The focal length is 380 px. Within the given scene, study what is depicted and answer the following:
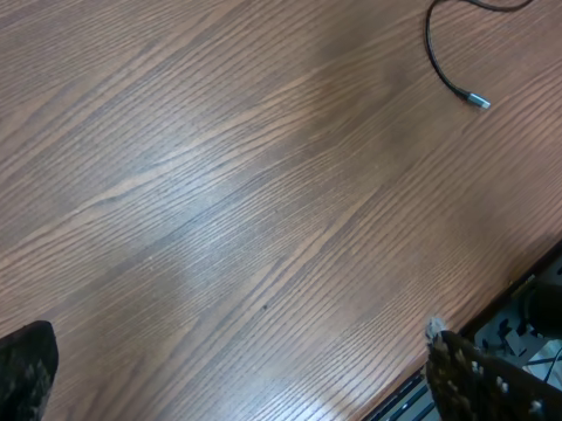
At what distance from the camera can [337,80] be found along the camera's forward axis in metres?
0.475

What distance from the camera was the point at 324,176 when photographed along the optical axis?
0.456 metres

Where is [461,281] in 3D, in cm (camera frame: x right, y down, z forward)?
(22.6, 8.9, 49.6)

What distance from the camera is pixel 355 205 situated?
464 millimetres

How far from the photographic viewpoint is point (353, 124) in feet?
1.557

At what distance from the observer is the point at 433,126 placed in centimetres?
50.8

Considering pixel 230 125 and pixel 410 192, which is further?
pixel 410 192

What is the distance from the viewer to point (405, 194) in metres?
0.486

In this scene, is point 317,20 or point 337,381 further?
point 317,20

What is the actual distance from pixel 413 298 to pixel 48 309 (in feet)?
1.333

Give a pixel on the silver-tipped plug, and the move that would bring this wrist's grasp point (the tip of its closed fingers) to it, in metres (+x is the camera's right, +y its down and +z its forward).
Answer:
[477,99], offset (0.265, -0.179, 0.425)

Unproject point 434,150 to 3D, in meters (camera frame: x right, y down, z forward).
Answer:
(0.196, -0.077, 0.505)

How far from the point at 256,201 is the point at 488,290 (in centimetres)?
32.1

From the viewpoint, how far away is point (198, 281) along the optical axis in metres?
0.401

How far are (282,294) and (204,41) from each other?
0.302 meters

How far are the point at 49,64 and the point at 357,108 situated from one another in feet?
1.156

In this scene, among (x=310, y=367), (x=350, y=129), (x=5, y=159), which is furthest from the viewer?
(x=350, y=129)

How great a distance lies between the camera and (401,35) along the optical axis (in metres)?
0.509
